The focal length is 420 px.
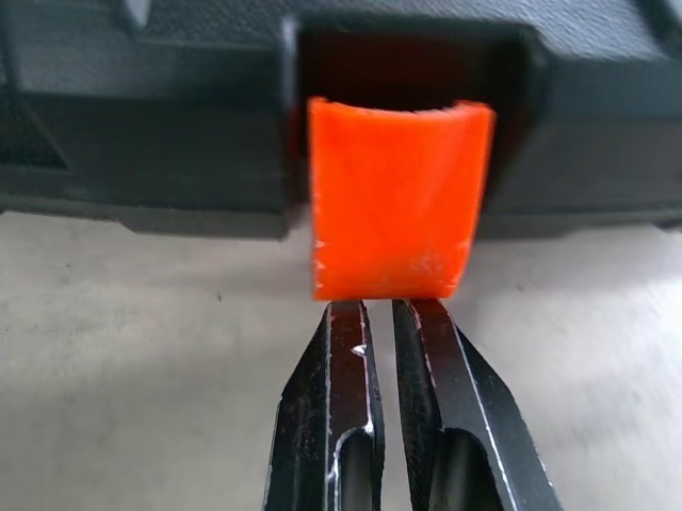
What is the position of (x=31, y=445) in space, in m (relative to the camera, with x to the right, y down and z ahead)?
(-0.069, 0.043, 0.095)

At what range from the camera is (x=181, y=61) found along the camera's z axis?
6.0 centimetres

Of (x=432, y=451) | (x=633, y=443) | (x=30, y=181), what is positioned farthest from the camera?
(x=633, y=443)

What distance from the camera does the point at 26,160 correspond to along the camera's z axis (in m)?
0.077

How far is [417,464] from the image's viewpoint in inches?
2.61

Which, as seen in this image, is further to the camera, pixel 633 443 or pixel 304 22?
pixel 633 443

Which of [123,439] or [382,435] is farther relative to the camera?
[123,439]

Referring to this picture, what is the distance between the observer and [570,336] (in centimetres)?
11.6

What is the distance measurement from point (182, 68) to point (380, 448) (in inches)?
2.46

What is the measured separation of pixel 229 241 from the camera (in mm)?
120

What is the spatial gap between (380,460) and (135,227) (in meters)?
0.080

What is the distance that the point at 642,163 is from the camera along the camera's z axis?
0.247 ft

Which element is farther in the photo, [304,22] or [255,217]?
[255,217]

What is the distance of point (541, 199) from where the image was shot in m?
0.085

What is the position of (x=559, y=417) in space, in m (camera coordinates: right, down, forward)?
(0.059, 0.042, 0.108)

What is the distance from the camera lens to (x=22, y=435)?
0.095 m

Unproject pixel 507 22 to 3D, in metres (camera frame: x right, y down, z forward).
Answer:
(0.026, -0.035, 0.062)

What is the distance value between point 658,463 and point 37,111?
0.506ft

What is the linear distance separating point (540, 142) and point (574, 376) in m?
0.074

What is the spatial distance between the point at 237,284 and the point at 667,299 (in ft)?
0.406

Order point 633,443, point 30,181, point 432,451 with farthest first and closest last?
point 633,443 > point 30,181 > point 432,451

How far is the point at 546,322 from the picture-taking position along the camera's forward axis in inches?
4.58

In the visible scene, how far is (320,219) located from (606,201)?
0.063 meters
